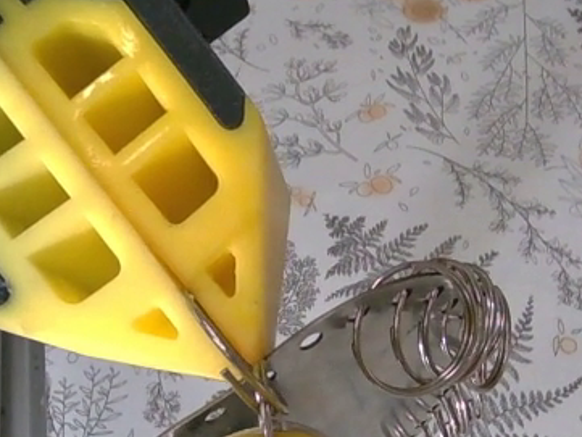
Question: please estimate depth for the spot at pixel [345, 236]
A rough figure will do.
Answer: 13 inches

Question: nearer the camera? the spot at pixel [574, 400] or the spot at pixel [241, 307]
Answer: the spot at pixel [241, 307]

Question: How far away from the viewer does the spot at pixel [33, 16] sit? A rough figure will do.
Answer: 4 inches

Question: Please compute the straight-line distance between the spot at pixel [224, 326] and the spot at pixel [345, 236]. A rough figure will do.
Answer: 10 inches

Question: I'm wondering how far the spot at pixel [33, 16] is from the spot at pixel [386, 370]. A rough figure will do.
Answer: 3 inches

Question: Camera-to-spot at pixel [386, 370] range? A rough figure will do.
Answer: 4 inches

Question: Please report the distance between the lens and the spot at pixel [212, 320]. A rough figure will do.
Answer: 4 inches

